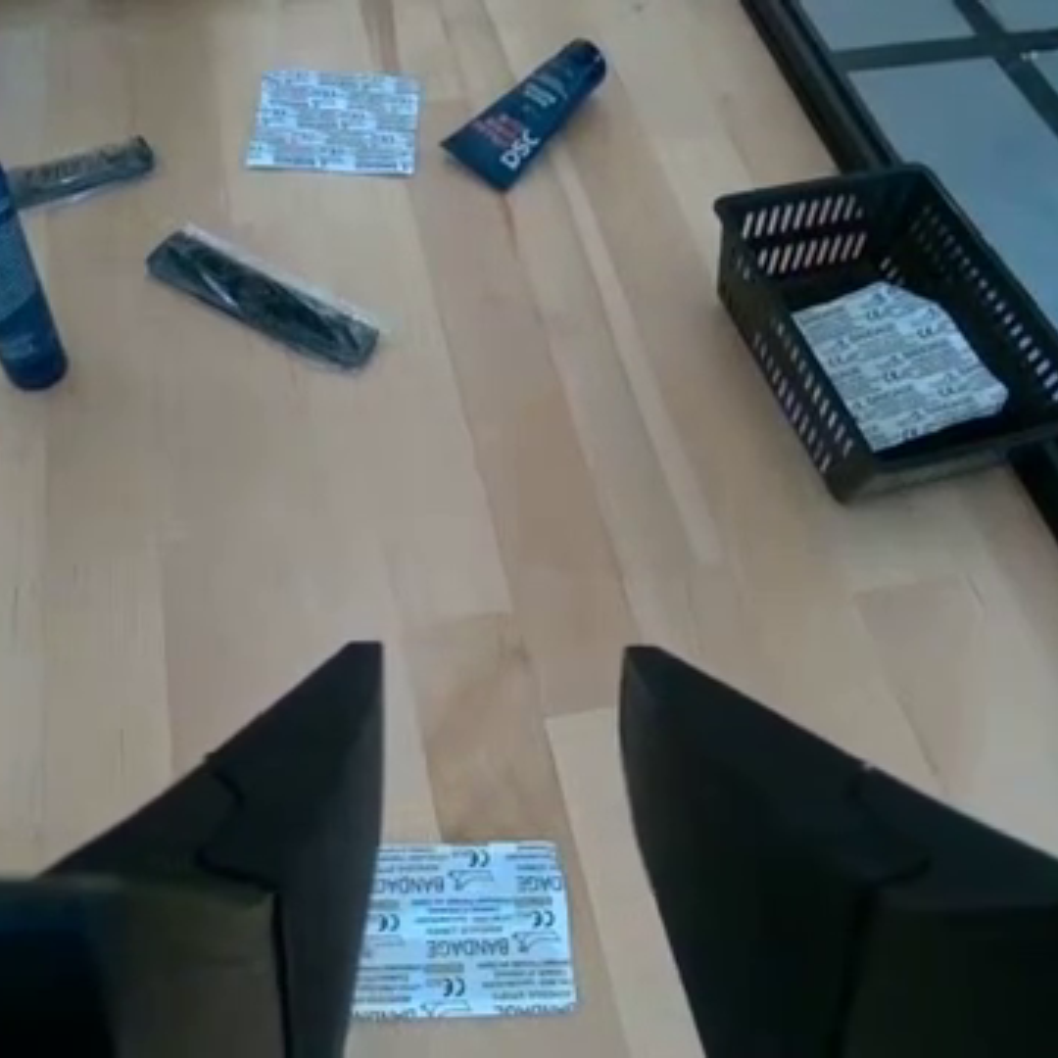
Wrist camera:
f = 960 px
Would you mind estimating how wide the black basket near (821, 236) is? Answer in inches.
4.5 inches

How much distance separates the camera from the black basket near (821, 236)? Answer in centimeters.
46.4 centimeters

